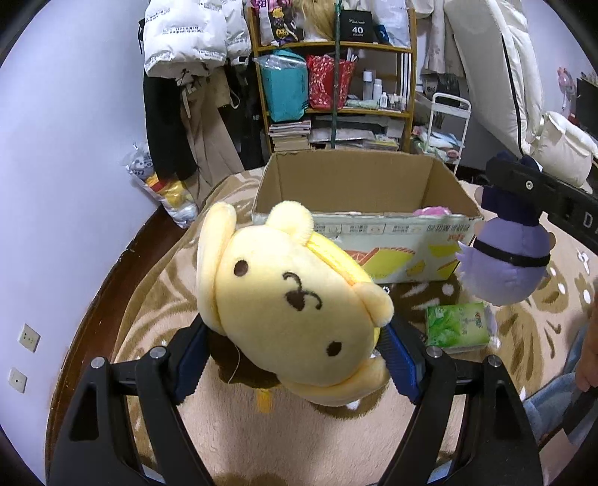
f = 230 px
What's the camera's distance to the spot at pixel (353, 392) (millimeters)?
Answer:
Approx. 83 mm
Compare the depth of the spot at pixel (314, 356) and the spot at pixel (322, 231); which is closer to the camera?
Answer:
The spot at pixel (314, 356)
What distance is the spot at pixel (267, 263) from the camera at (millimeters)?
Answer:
Approx. 86 mm
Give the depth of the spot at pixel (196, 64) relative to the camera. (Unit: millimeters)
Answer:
Approx. 579 mm
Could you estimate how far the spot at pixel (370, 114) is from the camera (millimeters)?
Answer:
Approx. 912 mm
